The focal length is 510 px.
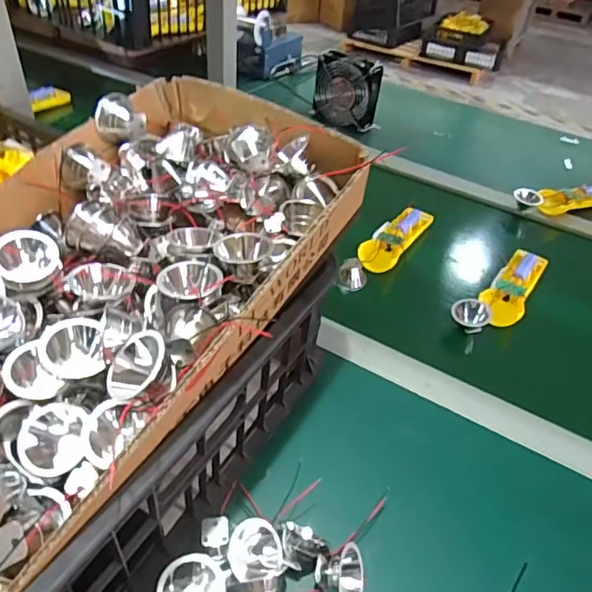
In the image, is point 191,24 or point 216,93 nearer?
point 216,93

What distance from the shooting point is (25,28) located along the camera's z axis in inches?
43.07

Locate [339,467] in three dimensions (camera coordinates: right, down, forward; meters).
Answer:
(0.039, 0.156, 0.459)

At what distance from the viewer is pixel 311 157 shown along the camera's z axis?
43.8 centimetres

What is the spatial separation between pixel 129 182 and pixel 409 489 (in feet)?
1.20

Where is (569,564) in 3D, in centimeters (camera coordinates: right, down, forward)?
(21.6, 21.2, 40.0)

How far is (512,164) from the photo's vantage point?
1034 mm

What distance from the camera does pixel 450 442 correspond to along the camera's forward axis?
1.554 feet

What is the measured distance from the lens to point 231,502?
0.42 meters

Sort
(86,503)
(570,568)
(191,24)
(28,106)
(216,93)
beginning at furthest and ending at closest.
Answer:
(191,24) → (28,106) → (216,93) → (570,568) → (86,503)

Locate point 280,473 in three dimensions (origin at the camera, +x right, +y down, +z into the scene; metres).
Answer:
(-0.014, 0.156, 0.447)

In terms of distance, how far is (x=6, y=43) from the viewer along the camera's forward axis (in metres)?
0.58

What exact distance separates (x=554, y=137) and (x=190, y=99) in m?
0.86

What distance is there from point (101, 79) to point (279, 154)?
848 mm

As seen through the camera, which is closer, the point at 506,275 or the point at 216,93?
the point at 216,93

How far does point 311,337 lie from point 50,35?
101.2cm

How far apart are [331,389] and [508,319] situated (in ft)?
0.78

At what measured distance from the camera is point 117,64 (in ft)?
3.63

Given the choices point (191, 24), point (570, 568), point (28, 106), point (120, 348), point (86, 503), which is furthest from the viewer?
point (191, 24)

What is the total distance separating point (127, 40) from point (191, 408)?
34.25 inches

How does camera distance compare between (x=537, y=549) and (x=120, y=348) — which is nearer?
(x=120, y=348)

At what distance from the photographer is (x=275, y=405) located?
1.579ft

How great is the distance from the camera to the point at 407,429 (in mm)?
483
